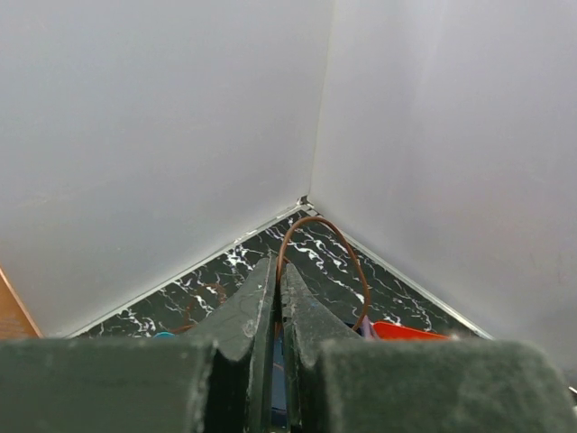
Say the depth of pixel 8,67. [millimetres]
The distance between the lens and pixel 8,67 is 484 millimetres.
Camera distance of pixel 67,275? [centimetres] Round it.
Pixel 67,275 lies at roughly 69 centimetres from the camera.
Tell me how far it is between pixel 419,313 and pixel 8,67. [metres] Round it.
Taking depth into account, pixel 419,313 and pixel 8,67 are 0.82 metres apart.
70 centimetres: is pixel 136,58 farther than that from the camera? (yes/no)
No.
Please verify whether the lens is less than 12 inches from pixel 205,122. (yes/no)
No.
